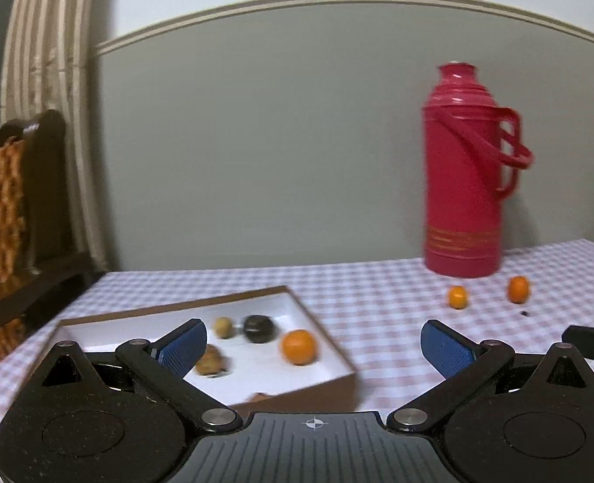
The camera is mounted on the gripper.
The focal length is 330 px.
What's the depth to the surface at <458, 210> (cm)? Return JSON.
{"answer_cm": 48.4}

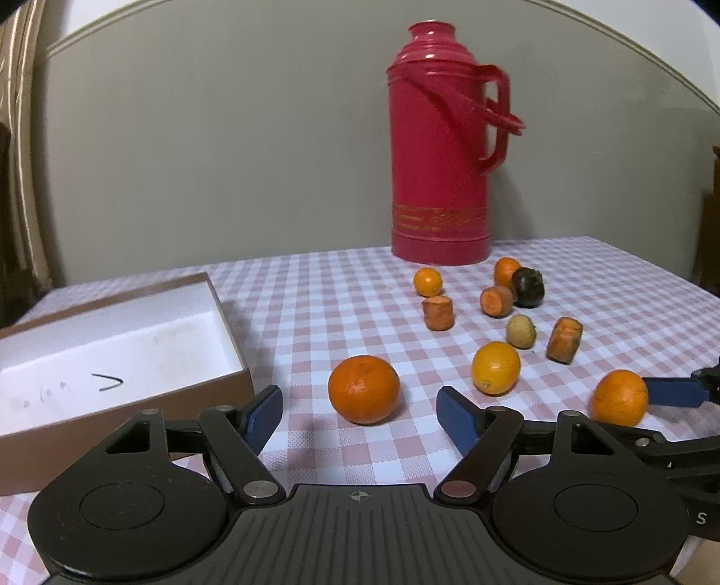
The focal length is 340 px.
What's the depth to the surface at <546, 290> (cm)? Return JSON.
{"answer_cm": 36.2}

